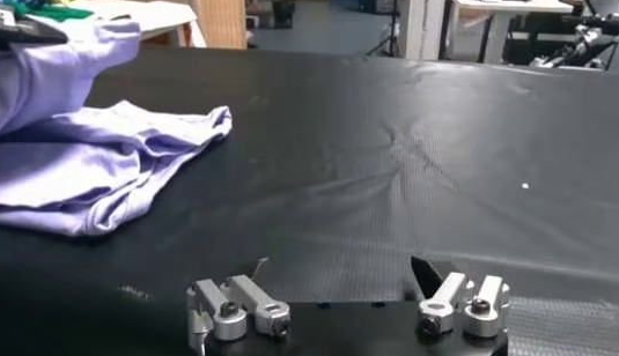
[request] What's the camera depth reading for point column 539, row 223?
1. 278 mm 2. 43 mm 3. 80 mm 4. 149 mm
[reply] 1
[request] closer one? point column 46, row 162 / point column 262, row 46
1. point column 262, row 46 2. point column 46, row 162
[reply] 2
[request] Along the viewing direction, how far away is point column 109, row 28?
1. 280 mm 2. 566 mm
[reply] 1
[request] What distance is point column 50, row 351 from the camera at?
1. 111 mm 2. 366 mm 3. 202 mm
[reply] 3
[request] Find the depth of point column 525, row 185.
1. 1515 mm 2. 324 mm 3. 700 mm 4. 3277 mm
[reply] 2
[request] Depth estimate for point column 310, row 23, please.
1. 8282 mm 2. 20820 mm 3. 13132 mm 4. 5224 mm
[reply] 4
